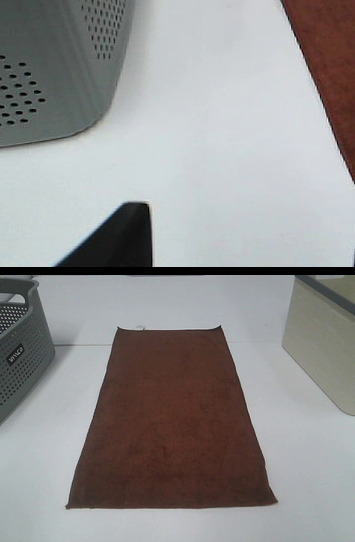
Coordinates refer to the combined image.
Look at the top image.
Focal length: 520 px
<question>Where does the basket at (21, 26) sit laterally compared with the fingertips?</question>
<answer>left: 14.8 centimeters</answer>
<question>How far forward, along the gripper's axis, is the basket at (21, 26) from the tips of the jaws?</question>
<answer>about 24.3 centimeters</answer>
